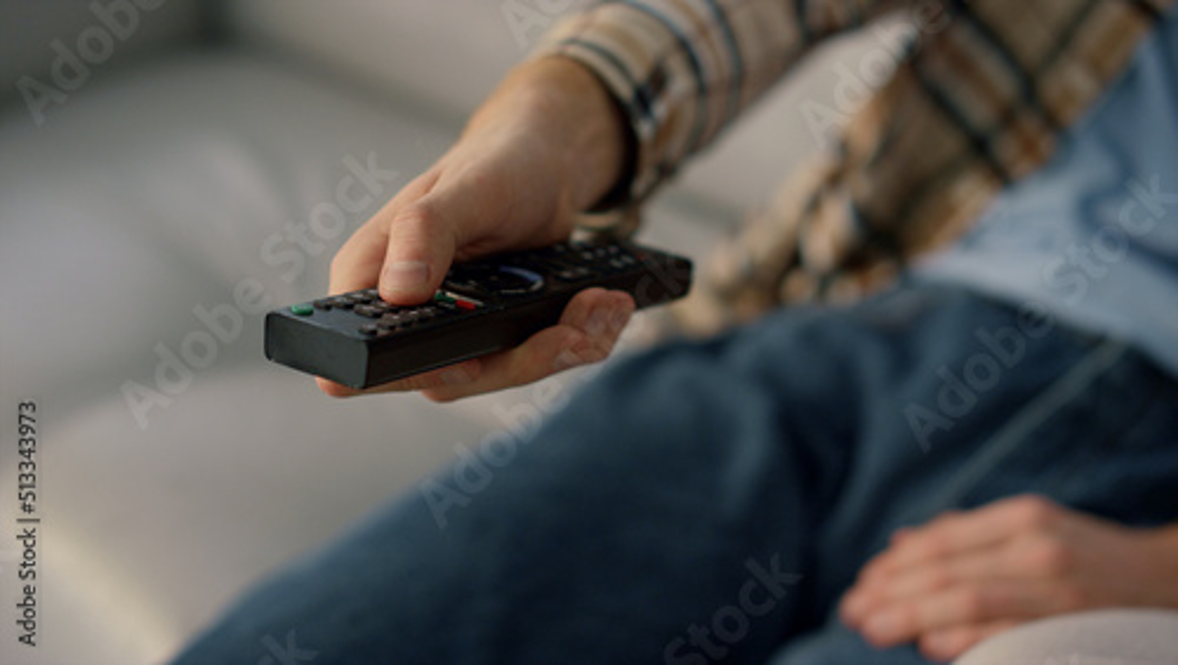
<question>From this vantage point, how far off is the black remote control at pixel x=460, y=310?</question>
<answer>661 millimeters</answer>
